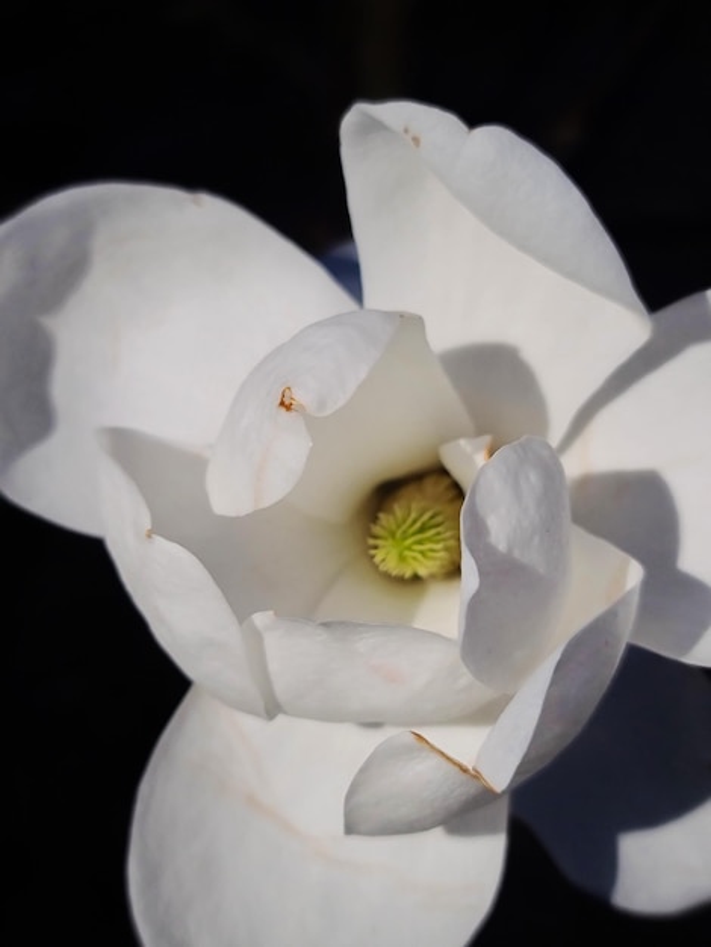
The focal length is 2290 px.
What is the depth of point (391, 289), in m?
0.438
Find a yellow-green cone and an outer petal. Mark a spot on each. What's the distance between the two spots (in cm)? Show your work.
Yellow-green cone: pixel (418, 530), depth ≈ 43.7 cm
Outer petal: pixel (487, 262), depth ≈ 42.5 cm
Offset across the image ≈ 5.2 cm
Depth offset = 43.7 - 42.5 = 1.2 cm
Straight-line distance = √(offset across the image² + depth offset²) = √(5.2² + 1.2²) = 5.3 cm
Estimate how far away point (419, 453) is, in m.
0.443
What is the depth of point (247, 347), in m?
0.449
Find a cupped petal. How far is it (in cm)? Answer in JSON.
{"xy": [292, 843], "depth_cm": 43.3}
